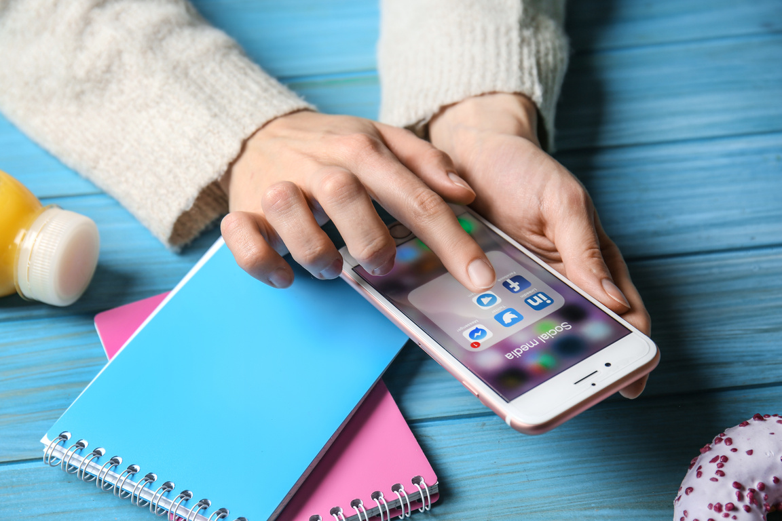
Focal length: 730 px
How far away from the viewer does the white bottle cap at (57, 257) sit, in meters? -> 0.294 metres
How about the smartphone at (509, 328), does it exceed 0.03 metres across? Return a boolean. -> True
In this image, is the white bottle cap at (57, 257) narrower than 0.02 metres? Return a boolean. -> False
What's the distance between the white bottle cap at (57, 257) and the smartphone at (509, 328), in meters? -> 0.181 metres
